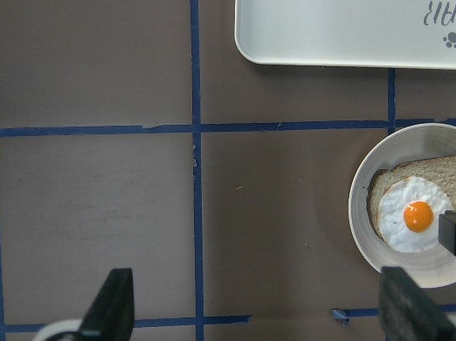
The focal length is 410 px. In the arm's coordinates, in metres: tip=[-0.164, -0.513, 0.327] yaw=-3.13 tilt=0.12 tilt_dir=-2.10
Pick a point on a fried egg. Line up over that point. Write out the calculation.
Fried egg: at (415, 215)
Where the gripper would land: (217, 179)
Offset right in the image ≈ 0.227 m
Offset up in the image ≈ -0.046 m
Image right, in the arm's axes = (cos(yaw), sin(yaw)) = (cos(-3.13), sin(-3.13)) = (-1.000, -0.012)
Image up, in the arm's axes = (-sin(yaw), cos(yaw)) = (0.012, -1.000)
Move = offset right * image right + offset up * image up = 0.227 * (-1.000, -0.012) + (-0.046) * (0.012, -1.000) = (-0.228, 0.043) m
New position = tip + move = (-0.164, -0.513) + (-0.228, 0.043) = (-0.392, -0.470) m
Length of the move = sqrt((-0.228)^2 + 0.043^2) = 0.232 m
Lined up before moving (within 0.02 m)? 0.232 >= 0.02, so no
